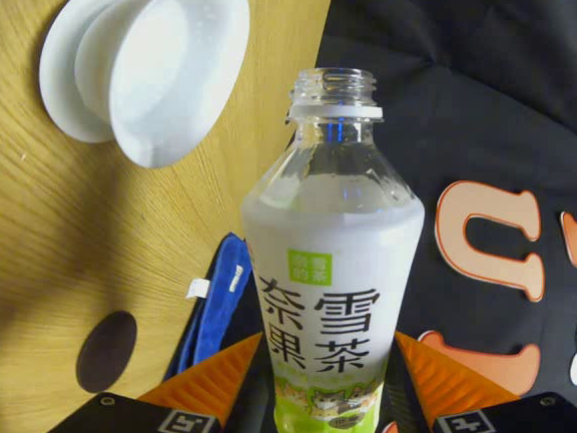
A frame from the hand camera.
What is the Euclidean distance between the spot at [374, 48] and the spot at [391, 273]? Use millimeters. Number only.
794
What's the range from the camera to the spot at [391, 273]? Use millimeters. Number only.
79
The spot at [319, 159] — depth? Use millimeters. Number only.
82
Please give distance of the spot at [319, 159] from the spot at [361, 246]. Use millimeters. Number only.
28
